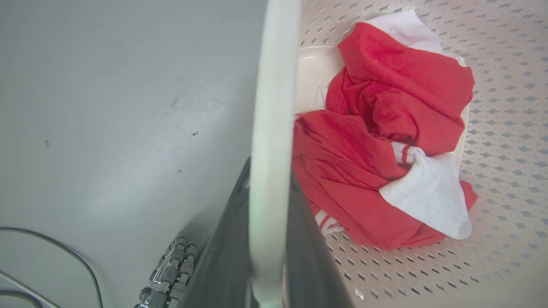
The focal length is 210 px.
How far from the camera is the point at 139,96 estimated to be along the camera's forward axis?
0.377 meters

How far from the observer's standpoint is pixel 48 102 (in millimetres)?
356

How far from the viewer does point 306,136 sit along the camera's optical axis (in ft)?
0.665

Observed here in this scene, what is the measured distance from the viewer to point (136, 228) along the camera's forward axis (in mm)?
412

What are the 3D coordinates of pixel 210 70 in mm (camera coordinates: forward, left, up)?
(383, 115, 140)

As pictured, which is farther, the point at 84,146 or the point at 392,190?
the point at 84,146

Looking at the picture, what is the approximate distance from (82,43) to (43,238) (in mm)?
385

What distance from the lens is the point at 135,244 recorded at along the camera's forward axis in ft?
1.366

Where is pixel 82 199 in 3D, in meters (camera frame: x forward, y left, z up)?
(0.388, 0.366, -0.102)

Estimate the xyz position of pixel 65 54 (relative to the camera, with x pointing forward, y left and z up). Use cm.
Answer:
(35.1, 36.8, 16.2)

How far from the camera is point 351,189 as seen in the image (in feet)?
0.648

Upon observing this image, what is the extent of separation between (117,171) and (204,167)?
161 millimetres

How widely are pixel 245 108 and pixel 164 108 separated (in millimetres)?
151

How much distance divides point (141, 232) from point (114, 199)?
3.26 inches

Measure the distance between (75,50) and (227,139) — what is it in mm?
310

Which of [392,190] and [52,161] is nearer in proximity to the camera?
[392,190]

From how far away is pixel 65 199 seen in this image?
0.383 metres

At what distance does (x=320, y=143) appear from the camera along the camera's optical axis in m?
0.198

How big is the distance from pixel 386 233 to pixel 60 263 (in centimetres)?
59.6

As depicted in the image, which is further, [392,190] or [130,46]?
[130,46]

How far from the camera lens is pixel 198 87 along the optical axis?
387mm
